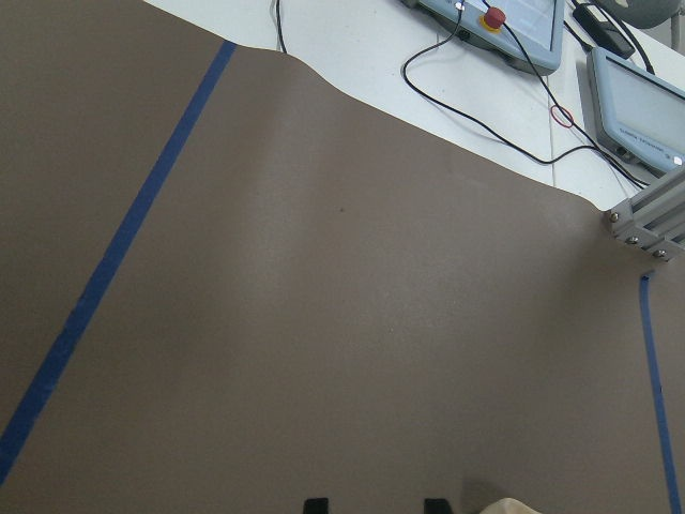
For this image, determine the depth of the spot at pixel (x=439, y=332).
0.34 metres
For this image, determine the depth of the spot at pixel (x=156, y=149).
0.32 metres
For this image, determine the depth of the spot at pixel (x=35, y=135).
0.29 metres
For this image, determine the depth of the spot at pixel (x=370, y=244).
0.35 metres
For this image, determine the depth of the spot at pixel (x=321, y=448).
0.27 metres
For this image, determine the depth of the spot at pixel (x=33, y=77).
0.31 metres
